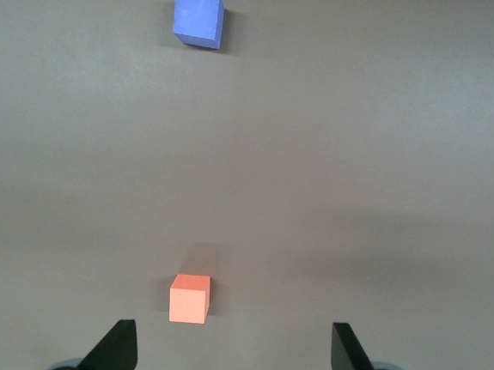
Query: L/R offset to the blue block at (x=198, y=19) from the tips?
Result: 0.069 m left
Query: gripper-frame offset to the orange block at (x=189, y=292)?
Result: 0.104 m left, 0.130 m down, 0.388 m forward
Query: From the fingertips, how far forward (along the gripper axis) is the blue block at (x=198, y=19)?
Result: ~0.325 m
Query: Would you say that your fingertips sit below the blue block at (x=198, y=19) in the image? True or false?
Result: true
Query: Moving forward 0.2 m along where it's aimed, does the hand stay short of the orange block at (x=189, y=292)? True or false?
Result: true
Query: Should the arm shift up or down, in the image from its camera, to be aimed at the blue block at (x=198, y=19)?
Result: up
